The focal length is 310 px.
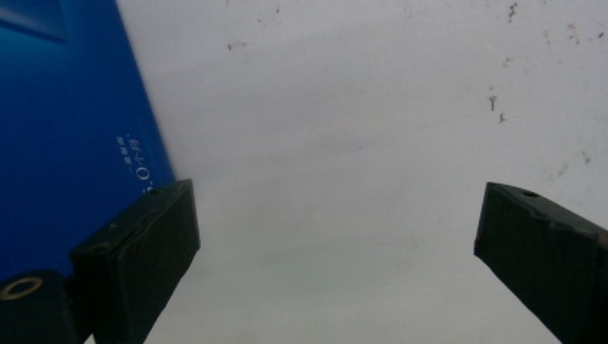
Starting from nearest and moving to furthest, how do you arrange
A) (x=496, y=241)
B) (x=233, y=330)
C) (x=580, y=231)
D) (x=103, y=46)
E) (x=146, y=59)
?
(x=580, y=231)
(x=496, y=241)
(x=103, y=46)
(x=146, y=59)
(x=233, y=330)

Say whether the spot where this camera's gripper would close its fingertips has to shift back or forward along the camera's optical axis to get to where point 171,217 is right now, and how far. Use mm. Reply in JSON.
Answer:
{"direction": "back", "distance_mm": 31}

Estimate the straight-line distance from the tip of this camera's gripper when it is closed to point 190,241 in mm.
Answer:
50

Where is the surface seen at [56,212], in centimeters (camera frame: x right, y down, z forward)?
(-8.8, 1.4, 11.0)

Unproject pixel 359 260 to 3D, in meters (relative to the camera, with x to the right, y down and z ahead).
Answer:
(0.034, 0.054, 0.191)

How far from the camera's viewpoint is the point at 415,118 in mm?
170

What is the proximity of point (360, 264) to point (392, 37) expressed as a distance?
0.131m

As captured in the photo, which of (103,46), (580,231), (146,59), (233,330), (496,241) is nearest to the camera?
(580,231)

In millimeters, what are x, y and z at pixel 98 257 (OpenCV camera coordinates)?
(-39, 16, 58)

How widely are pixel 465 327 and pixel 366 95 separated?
158 mm

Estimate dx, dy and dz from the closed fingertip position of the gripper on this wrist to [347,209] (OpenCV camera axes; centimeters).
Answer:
(1.6, 1.5, 7.1)

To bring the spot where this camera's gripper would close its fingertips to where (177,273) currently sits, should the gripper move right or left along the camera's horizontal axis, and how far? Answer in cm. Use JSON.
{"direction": "left", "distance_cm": 4.5}

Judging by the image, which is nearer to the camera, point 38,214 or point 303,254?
point 38,214

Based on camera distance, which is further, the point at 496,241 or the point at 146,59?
the point at 146,59

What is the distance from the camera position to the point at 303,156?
0.180 metres

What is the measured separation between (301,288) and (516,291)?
0.139m

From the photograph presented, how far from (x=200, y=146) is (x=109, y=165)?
5.3cm

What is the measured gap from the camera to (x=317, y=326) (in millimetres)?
203

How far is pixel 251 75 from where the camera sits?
0.564 feet

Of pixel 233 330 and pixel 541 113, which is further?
pixel 233 330

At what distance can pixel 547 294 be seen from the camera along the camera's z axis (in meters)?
0.069

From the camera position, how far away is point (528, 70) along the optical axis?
0.161m

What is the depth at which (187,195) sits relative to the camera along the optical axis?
0.306 feet

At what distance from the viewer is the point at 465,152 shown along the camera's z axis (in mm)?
172

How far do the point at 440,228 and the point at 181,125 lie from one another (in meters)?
0.164

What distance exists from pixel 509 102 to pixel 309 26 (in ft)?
0.375

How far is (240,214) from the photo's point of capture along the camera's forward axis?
0.624 feet
